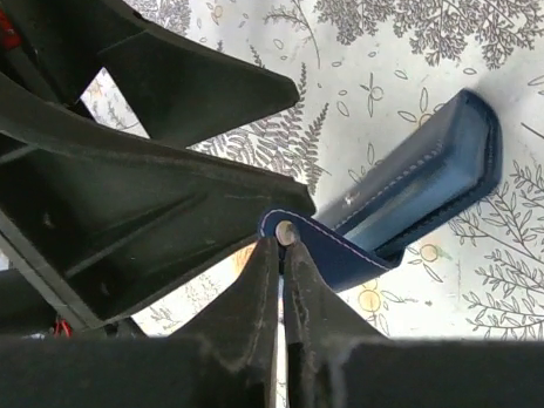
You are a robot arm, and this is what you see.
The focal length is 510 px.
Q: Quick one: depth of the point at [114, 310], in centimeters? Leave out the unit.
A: 16.7
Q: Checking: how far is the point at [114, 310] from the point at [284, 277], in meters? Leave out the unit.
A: 0.075
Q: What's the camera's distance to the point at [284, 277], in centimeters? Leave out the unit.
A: 11.7
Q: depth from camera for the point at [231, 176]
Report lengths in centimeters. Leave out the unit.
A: 15.5
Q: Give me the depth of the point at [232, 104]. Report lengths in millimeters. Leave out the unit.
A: 241
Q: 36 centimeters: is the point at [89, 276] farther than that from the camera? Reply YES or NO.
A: NO.
